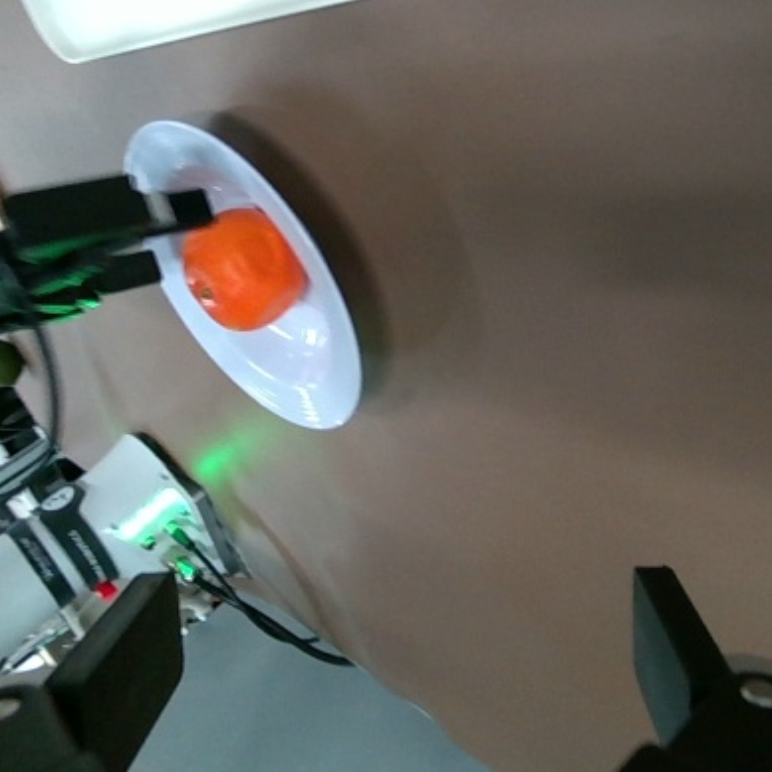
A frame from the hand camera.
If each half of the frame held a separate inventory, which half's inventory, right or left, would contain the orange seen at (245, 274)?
Left
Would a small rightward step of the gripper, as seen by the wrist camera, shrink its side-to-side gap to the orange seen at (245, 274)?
No
